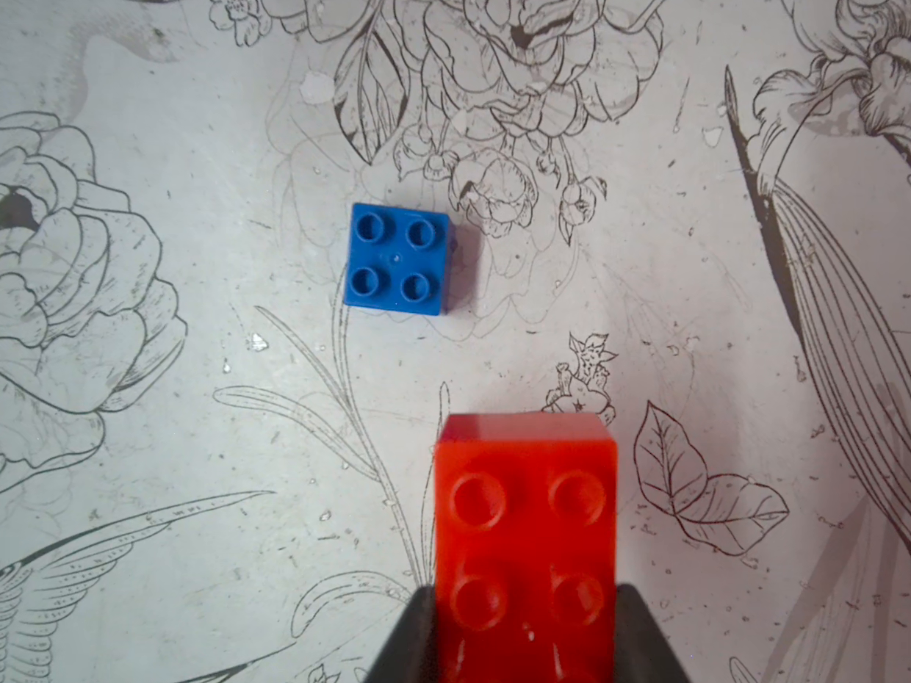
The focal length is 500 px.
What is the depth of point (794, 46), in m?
0.18
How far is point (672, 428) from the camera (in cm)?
18.4
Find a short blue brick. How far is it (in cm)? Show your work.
Pixel: (397, 271)
Opposite edges: (348, 254), (446, 264)
Size in the image = sqrt((446 - 348)^2 + (264 - 254)^2) = 99 px
Real size: about 3.2 cm
Distance from the camera = focal length * real size / size in the image = 500 * 3.2 / 99 = 16.2 cm
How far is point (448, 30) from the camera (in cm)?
17.7
